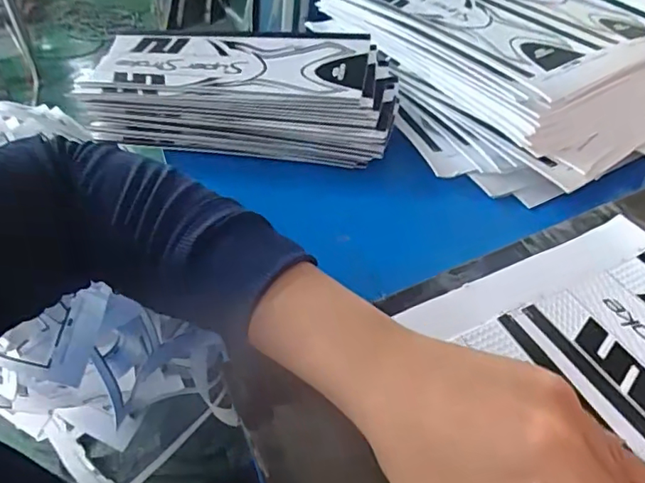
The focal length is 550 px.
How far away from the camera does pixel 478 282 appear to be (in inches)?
13.88

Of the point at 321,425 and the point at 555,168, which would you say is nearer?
the point at 321,425

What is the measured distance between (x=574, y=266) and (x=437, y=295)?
0.309 ft

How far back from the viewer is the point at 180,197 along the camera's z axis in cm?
31.6

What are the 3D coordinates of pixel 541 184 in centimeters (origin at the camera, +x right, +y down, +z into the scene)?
(17.8, -4.6, 44.5)

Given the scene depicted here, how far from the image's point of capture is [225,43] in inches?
21.65

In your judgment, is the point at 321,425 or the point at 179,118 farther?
the point at 179,118

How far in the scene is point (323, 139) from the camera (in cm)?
47.7

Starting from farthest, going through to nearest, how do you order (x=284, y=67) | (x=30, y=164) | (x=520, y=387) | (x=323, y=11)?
(x=323, y=11) → (x=284, y=67) → (x=30, y=164) → (x=520, y=387)

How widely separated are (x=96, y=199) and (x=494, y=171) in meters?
0.307

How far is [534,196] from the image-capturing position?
44.8cm

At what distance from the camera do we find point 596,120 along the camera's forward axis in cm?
46.7

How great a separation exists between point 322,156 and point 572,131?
0.687ft

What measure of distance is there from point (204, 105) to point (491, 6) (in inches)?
13.33

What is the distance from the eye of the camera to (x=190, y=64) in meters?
0.545

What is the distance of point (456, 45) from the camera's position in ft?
1.737

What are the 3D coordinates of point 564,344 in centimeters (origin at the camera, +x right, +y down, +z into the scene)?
(14.1, 6.0, 31.9)

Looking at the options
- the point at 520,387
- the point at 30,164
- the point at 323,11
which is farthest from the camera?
the point at 323,11

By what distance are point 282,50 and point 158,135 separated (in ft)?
0.479

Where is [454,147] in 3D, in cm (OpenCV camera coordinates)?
(11.5, -8.2, 48.0)

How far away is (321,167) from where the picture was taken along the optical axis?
1.614 ft

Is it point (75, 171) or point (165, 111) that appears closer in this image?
point (75, 171)

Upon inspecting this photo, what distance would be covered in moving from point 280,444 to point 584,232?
0.833 ft
